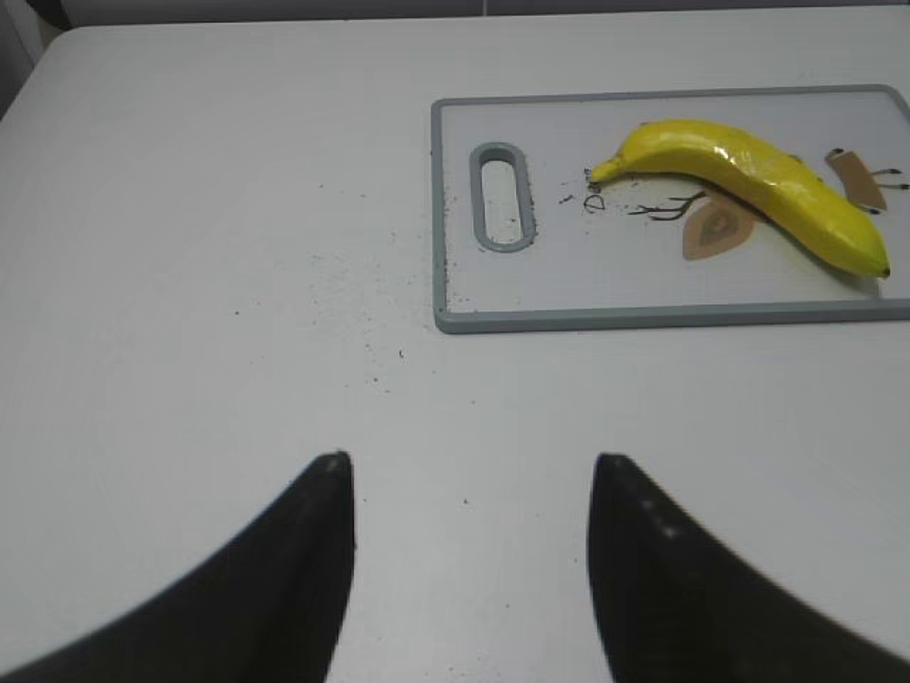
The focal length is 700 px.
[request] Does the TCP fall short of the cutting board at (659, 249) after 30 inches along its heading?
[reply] no
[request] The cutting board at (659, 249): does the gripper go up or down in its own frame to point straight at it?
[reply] down
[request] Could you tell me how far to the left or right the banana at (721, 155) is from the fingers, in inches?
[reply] 6.5 inches to the right
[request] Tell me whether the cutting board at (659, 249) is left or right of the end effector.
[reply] right
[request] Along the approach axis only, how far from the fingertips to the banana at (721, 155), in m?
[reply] 0.358 meters
